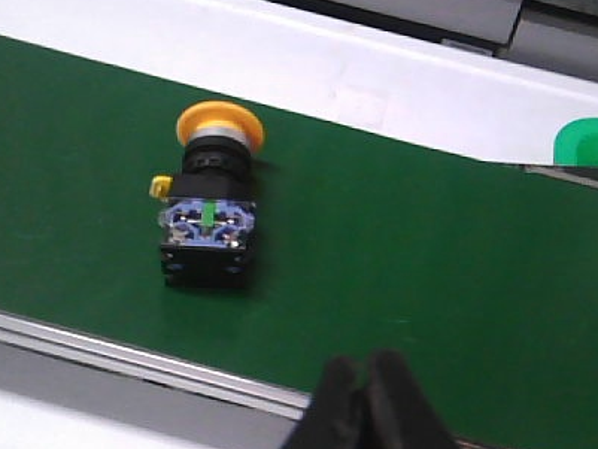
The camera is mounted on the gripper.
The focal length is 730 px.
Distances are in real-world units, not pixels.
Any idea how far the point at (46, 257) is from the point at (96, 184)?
The distance is about 4.2 cm.
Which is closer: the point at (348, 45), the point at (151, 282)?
The point at (151, 282), it seems.
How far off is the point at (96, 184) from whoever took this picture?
The point at (96, 184) sits about 33.2 cm away.
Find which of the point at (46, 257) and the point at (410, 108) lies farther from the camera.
The point at (410, 108) is further.
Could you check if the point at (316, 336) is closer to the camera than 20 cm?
No
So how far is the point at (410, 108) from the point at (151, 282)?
The distance is about 24.7 cm.
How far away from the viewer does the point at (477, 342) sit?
29.5 cm from the camera.
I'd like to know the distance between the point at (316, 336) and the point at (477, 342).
Roughly 6.6 cm.
